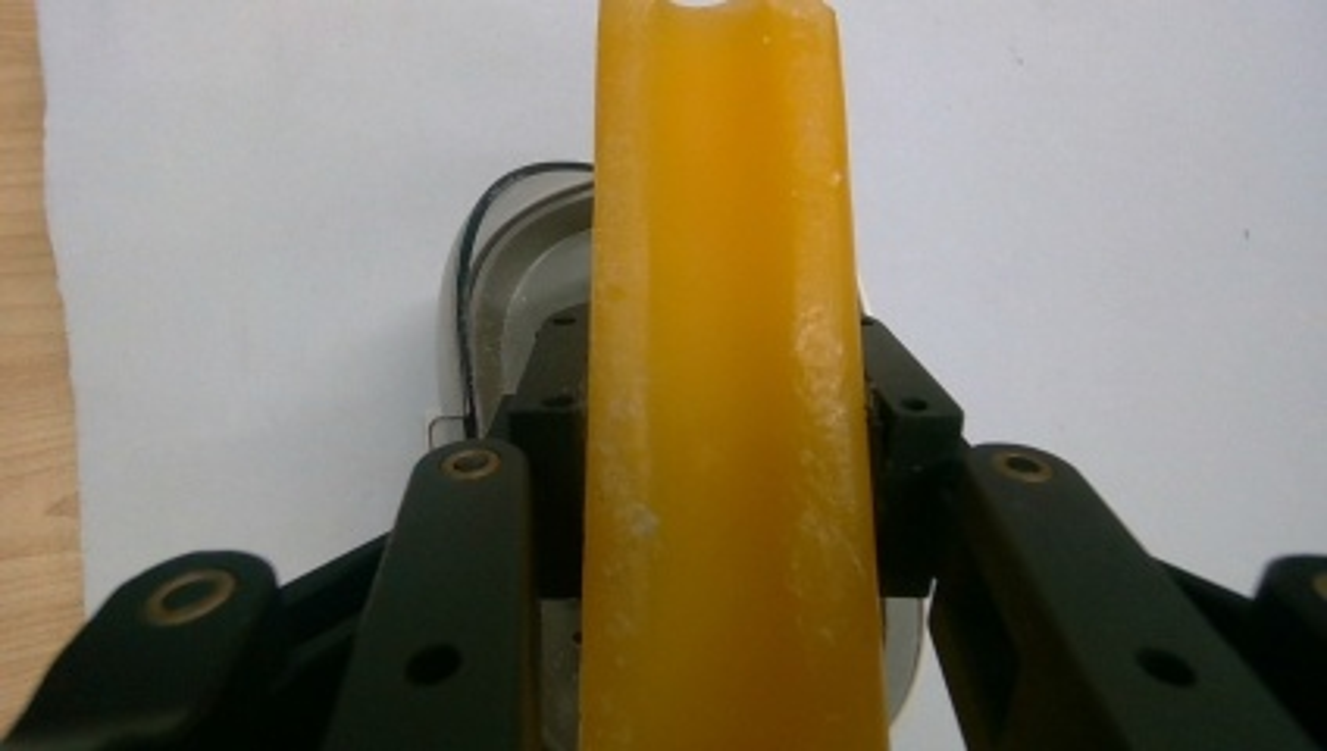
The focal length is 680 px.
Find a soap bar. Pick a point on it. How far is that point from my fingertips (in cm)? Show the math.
Where the fingertips would meet: at (693, 346), depth: about 10.8 cm
Soap bar: at (733, 649), depth: about 7.1 cm
Ahead = object depth - fingertip depth = 7.1 - 10.8 = -3.7 cm
Right of the fingertips: about 0.3 cm
Down from the fingertips: about 3.3 cm
Straight-line distance = sqrt(ahead^2 + right^2 + down^2) = sqrt((-3.7)^2 + 0.3^2 + 3.3^2) = 5.0 cm
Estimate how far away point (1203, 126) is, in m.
0.248
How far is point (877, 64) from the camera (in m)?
0.223
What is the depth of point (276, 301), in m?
0.169
